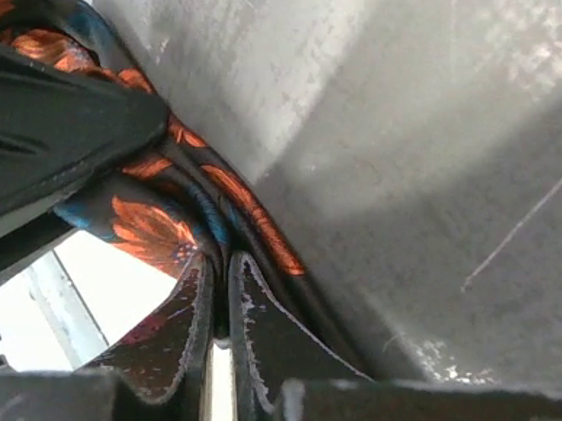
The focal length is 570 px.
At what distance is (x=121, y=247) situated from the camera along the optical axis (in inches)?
5.95

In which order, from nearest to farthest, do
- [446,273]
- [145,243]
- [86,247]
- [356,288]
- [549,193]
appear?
[549,193], [446,273], [356,288], [145,243], [86,247]

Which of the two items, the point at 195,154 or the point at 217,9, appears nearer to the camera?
the point at 217,9

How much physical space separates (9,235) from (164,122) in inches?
2.07

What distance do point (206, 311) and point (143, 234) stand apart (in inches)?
1.92

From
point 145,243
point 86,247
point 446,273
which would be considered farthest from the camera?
point 86,247

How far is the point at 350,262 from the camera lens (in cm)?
12.3

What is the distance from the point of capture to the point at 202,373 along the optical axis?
0.246 feet

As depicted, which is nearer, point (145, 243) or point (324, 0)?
point (324, 0)

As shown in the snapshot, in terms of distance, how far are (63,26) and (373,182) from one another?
0.103 metres

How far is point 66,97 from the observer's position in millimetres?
140

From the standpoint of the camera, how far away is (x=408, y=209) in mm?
104

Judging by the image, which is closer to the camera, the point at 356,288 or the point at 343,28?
the point at 343,28

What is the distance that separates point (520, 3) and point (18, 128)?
110 mm

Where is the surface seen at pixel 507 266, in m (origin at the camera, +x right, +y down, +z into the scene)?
(0.036, 0.009, 0.093)

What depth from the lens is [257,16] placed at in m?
0.112

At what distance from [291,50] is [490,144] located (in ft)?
0.140

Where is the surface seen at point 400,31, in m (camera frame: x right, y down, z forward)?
(0.018, -0.028, 0.089)

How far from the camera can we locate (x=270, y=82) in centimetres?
11.8

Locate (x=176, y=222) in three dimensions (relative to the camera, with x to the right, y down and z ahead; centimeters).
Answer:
(-2.6, 0.3, 14.0)

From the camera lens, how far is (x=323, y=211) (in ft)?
0.404

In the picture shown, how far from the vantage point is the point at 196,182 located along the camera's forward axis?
0.142 metres

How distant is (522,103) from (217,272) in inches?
2.96
